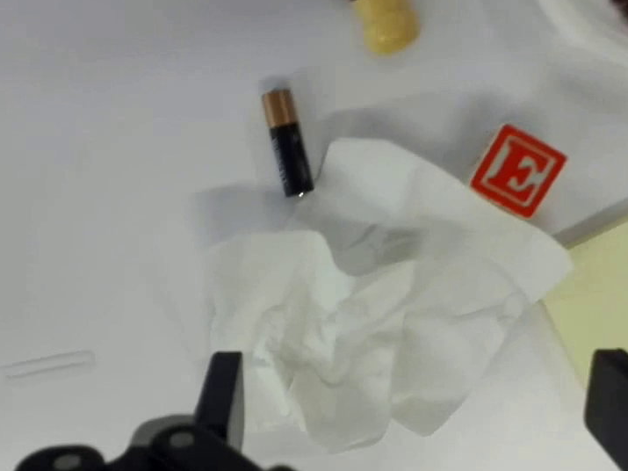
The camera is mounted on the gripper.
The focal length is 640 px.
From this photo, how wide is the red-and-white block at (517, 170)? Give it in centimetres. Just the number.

3.0

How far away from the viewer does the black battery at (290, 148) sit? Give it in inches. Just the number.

11.8

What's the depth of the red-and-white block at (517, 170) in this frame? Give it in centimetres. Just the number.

26.7

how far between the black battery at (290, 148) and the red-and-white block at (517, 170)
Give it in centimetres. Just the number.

10.2

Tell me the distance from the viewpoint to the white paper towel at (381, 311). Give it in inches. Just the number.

12.1

